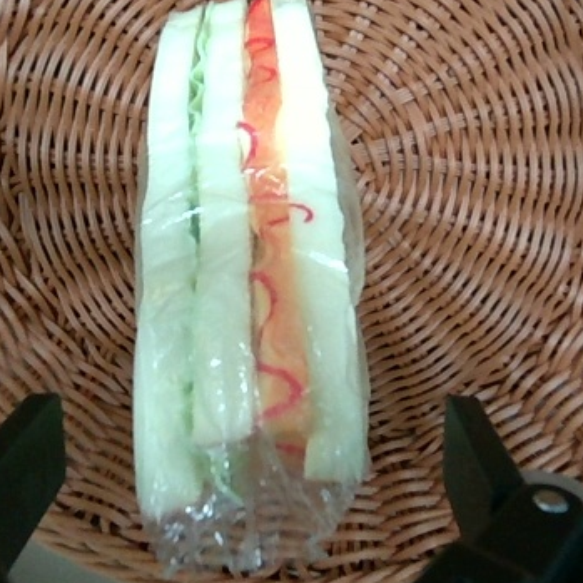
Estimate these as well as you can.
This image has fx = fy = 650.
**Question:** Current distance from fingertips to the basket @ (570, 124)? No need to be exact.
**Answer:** Distance is 6in.

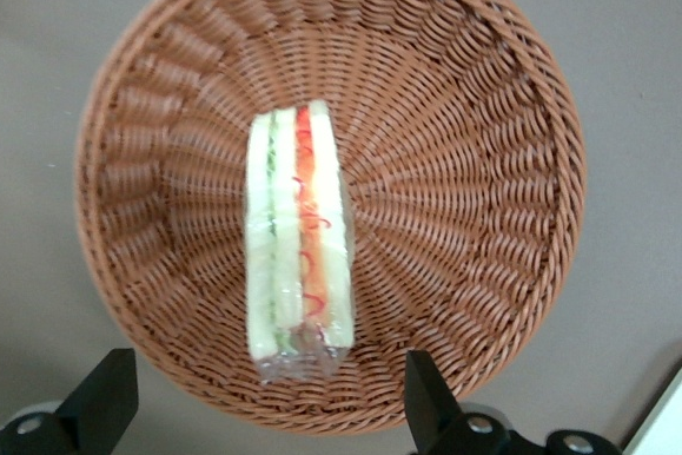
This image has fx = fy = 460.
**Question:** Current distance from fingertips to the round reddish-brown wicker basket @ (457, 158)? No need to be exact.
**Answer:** Distance is 7in.

